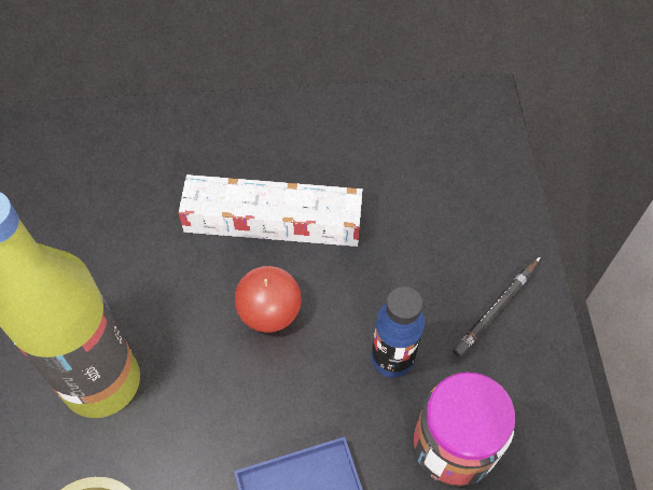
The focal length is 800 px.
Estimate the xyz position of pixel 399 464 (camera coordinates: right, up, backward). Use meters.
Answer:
(0.067, -0.202, -0.727)

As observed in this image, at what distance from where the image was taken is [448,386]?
2.180 feet

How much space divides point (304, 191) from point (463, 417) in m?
0.300

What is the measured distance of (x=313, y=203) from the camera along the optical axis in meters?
0.823

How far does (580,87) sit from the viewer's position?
73.73 inches

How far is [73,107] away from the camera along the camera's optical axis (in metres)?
0.935

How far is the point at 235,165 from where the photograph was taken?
2.937ft

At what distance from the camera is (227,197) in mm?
825

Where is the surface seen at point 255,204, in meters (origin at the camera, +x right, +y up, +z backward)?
(-0.073, 0.042, -0.821)

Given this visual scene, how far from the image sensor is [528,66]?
1905mm

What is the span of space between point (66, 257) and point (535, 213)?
1.651 feet

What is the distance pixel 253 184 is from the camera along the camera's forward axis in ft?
2.735

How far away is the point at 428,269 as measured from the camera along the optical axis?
32.68 inches

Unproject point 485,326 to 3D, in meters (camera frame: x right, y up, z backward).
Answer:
(0.159, -0.082, -0.790)

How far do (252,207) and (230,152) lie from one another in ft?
0.369
